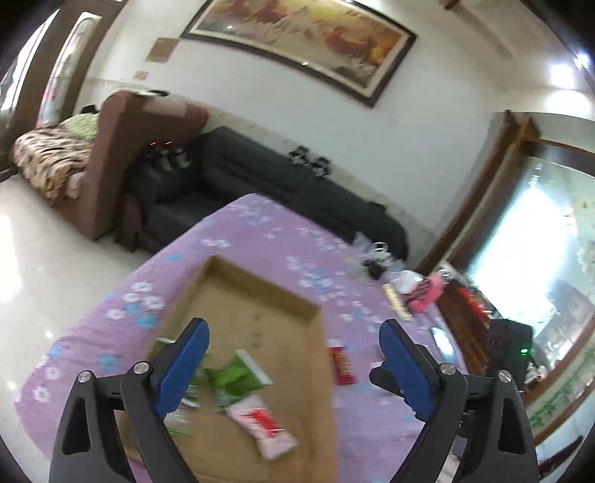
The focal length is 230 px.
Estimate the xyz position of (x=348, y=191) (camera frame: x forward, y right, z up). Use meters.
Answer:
(1.747, 0.439, 0.521)

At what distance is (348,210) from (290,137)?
29.07 inches

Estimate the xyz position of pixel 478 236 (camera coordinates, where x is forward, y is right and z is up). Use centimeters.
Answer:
(133.1, 142.5, 15.4)

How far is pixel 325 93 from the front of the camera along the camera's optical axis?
4.803 feet

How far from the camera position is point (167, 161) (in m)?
1.12

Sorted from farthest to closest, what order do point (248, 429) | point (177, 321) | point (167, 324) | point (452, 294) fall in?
point (452, 294)
point (177, 321)
point (167, 324)
point (248, 429)

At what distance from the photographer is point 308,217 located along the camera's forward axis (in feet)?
5.21

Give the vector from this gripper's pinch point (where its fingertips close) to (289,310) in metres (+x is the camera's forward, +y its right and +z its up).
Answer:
(0.252, -0.007, -0.059)

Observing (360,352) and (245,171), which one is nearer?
(360,352)

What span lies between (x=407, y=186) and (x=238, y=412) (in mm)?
2020

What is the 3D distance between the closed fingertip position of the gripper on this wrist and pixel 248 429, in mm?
158

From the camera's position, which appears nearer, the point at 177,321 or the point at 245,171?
the point at 177,321

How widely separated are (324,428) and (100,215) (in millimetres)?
1462

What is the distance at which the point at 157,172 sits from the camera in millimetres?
1056

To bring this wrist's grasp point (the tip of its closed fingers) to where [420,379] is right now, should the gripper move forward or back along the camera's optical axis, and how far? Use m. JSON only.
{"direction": "back", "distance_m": 0.064}

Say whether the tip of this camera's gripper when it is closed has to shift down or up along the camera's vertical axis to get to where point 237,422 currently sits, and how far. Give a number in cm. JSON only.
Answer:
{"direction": "down", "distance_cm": 13.6}

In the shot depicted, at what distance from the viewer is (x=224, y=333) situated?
275mm

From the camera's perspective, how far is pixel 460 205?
5.206 feet

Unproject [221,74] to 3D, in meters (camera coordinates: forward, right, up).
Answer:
(1.397, -0.614, 1.535)

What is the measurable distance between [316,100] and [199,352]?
6.249 ft

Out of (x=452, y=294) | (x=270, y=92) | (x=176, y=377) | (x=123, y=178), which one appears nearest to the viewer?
(x=176, y=377)

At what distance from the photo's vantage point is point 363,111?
59.21 inches

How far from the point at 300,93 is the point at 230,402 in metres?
1.93

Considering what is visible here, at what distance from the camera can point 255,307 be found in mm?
350

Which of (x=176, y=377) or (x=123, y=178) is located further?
(x=123, y=178)

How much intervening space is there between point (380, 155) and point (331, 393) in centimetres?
185.0

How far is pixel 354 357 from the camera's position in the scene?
0.37 metres
